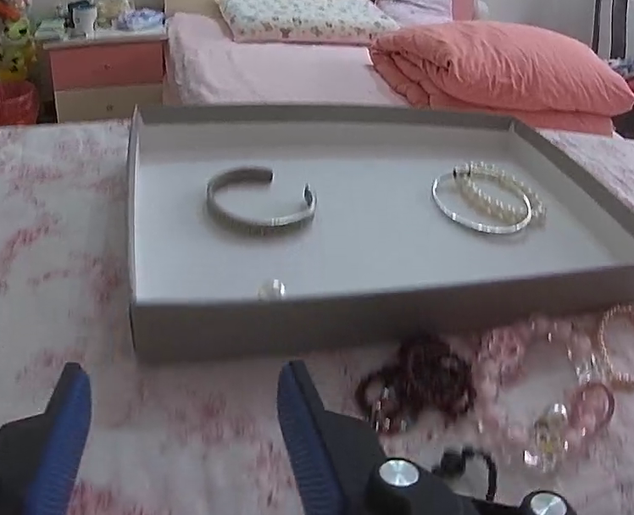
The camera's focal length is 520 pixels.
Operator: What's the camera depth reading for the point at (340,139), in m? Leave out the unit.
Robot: 0.39
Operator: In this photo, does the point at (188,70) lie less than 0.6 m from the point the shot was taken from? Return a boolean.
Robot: false
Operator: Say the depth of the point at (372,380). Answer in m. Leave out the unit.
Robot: 0.21
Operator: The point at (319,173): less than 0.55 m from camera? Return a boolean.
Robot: true
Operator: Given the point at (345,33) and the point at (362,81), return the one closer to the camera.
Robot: point at (362,81)
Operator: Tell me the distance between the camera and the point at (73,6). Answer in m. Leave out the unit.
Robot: 1.72
